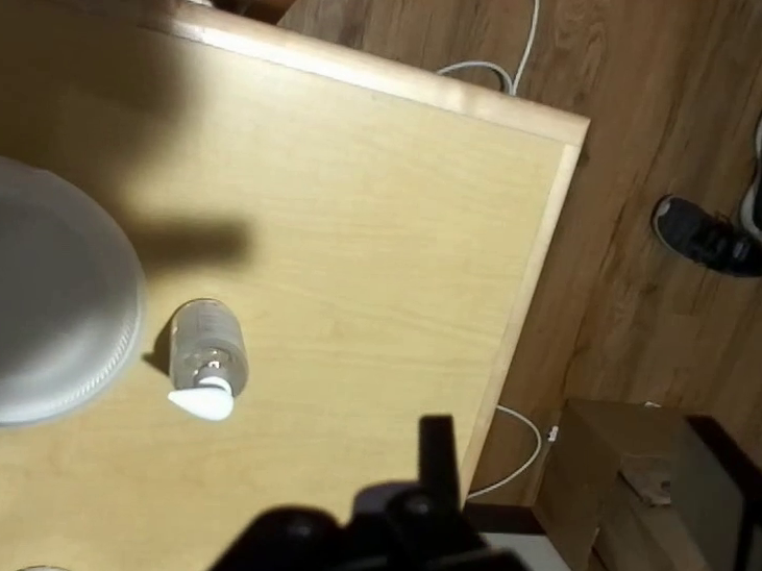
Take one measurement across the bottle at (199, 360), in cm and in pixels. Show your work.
Real size: about 5.6 cm
Endpoints: (170, 360), (246, 360)
Apparent size = 246 - 170 = 76 px
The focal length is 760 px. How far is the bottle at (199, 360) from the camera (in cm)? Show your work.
Distance from the camera = focal length * real size / apparent size = 760 * 5.6 / 76 = 56.0 cm
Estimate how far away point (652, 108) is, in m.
1.584
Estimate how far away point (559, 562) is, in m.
1.791
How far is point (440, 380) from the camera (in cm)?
76.3
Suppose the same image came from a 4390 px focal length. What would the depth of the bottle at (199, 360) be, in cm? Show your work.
Distance from the camera = focal length * real size / apparent size = 4390 * 5.6 / 76 = 323.5 cm
